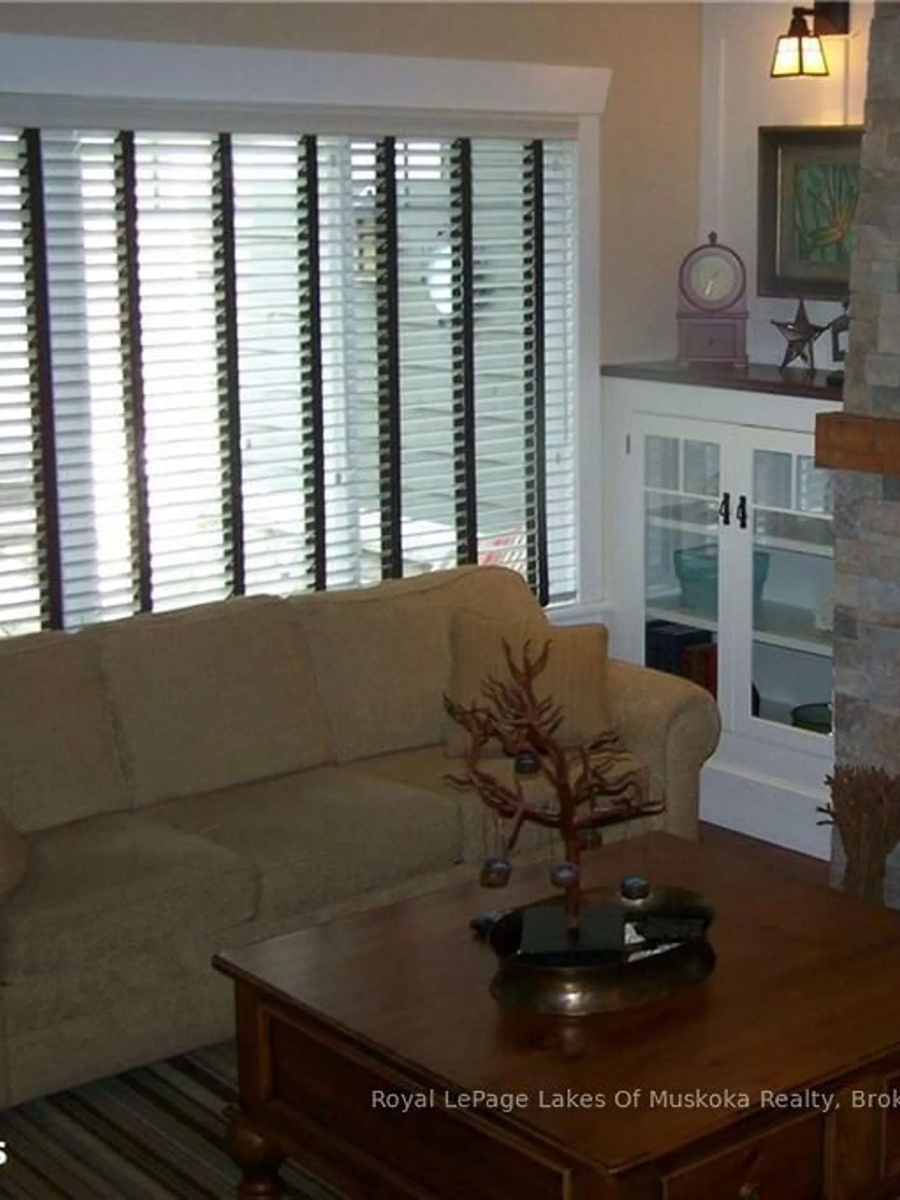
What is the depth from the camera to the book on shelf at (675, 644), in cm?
611.7
